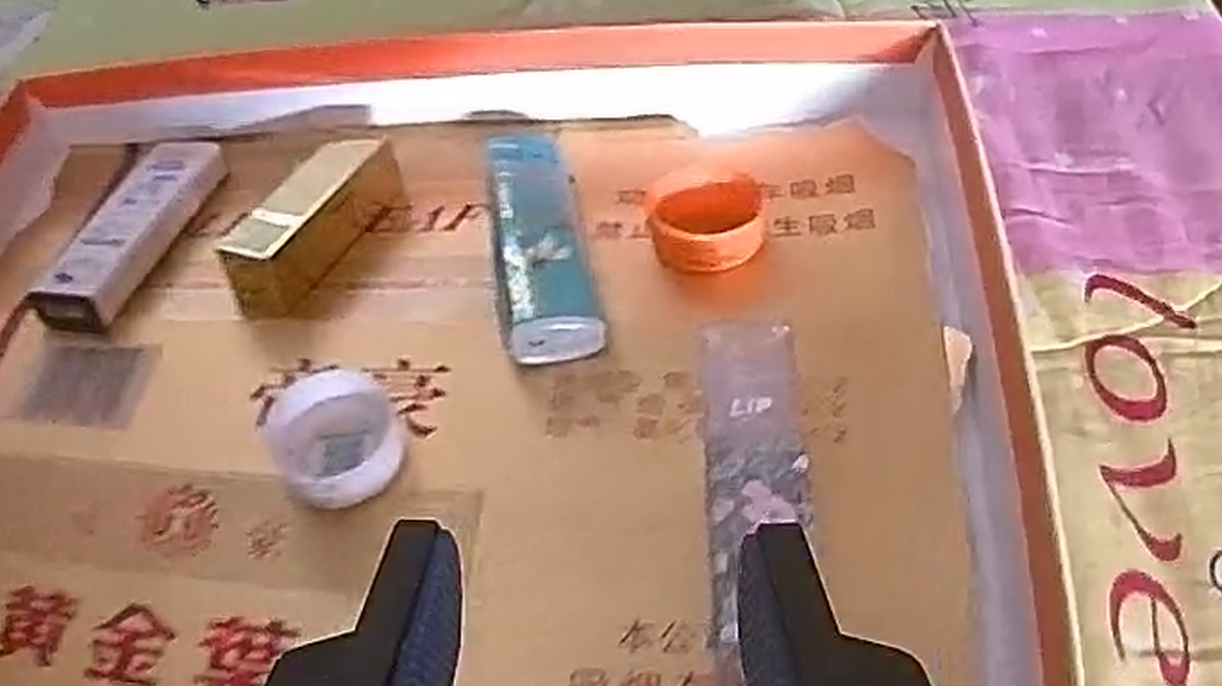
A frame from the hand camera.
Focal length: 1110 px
Question: Is the white cap at x=333, y=436 too wide to fit between gripper fingers that open to 7 centimeters?
1) Yes
2) No
Answer: 2

Question: Relative to the white cap at x=333, y=436, which way is the white box at x=125, y=231 in the photo: right or left?
1) left
2) right
Answer: 1

Question: In the image, going from the white box at x=125, y=231 to the white cap at x=333, y=436, is the direction up or down?
1) down
2) up
Answer: 1

